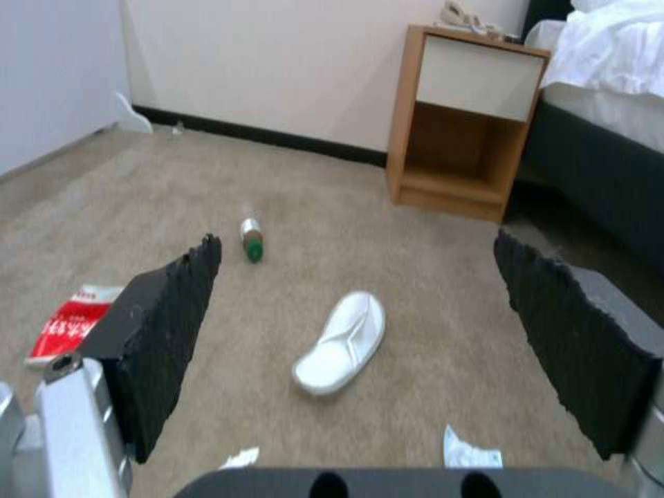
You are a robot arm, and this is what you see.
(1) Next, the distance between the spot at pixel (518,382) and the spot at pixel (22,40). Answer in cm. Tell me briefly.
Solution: approx 139.8cm
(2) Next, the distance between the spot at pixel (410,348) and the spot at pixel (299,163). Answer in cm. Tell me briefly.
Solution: approx 83.5cm
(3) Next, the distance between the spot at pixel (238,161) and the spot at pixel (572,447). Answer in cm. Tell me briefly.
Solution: approx 115.1cm
